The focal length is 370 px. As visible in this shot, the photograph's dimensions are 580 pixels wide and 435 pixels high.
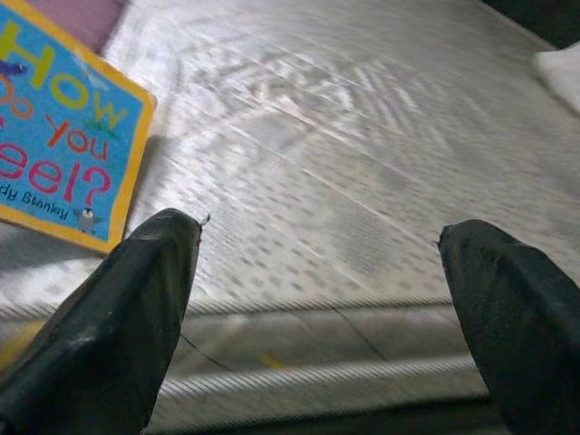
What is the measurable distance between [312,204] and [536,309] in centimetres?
34.1

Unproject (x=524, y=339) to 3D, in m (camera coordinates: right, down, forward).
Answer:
(0.043, 0.023, 0.068)

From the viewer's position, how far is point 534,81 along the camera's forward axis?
886 mm

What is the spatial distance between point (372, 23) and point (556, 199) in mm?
657

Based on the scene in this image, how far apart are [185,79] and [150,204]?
26.9 centimetres

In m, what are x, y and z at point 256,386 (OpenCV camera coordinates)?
(-0.029, 0.153, 0.328)

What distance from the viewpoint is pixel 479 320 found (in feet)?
0.273

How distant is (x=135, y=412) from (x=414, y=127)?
1.919ft

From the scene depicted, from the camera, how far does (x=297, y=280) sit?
0.330m

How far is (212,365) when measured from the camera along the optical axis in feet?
0.999

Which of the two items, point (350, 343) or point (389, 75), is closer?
point (350, 343)

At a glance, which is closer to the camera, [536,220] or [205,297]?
[205,297]

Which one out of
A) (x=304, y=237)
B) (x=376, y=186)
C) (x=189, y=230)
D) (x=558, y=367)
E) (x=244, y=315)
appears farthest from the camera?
(x=376, y=186)

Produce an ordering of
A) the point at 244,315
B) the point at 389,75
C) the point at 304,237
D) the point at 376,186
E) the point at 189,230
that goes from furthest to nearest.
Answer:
1. the point at 389,75
2. the point at 376,186
3. the point at 304,237
4. the point at 244,315
5. the point at 189,230

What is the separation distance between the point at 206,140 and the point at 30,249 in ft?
0.728

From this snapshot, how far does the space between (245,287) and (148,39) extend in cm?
50.9

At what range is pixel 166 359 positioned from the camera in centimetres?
8.1

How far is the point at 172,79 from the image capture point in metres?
0.541

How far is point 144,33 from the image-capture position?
0.633m

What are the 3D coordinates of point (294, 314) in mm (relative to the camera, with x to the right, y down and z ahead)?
(4, 84, 309)

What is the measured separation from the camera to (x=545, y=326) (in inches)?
2.45

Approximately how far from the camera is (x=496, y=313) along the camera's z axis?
0.077 metres

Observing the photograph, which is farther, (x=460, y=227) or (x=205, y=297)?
(x=205, y=297)
